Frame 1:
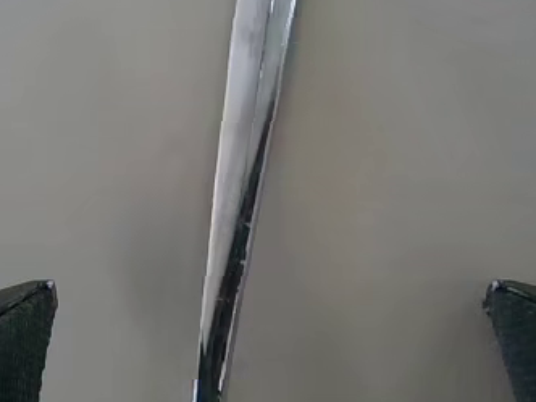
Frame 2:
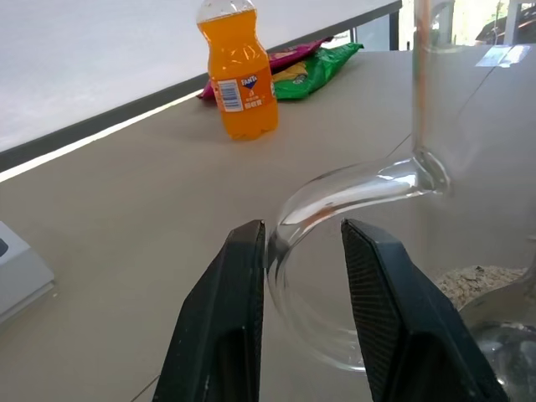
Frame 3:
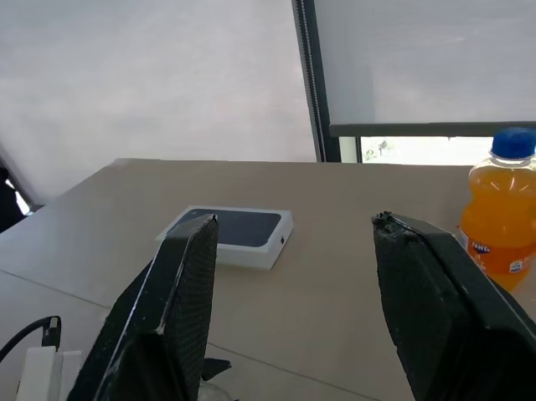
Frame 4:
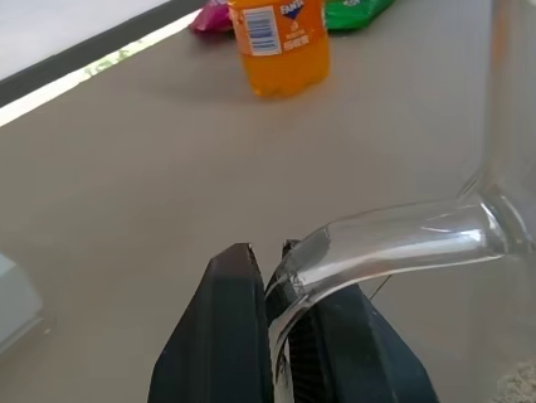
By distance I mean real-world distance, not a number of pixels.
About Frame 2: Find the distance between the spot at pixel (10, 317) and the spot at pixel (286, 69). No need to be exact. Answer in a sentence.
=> It comes to 483 mm.
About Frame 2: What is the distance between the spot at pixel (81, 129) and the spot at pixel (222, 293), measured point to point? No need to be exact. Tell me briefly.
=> roughly 675 mm
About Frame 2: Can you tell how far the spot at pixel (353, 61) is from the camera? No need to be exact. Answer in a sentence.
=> Its depth is about 586 mm.
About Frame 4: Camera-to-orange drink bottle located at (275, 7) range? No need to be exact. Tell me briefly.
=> About 345 mm from the camera.
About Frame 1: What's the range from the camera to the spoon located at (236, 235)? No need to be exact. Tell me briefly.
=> About 110 mm.
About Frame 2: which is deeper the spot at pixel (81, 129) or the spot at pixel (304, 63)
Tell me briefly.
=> Farther: the spot at pixel (81, 129)
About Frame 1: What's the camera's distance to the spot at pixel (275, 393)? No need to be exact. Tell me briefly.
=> Roughly 105 mm.
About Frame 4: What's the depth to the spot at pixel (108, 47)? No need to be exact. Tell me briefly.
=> Roughly 720 mm from the viewpoint.
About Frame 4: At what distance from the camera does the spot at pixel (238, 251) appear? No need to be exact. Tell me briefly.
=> About 85 mm.
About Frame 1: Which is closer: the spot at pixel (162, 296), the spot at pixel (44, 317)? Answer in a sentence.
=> The spot at pixel (44, 317) is closer.
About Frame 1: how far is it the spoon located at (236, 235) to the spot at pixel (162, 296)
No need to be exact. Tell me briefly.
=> approx 17 mm
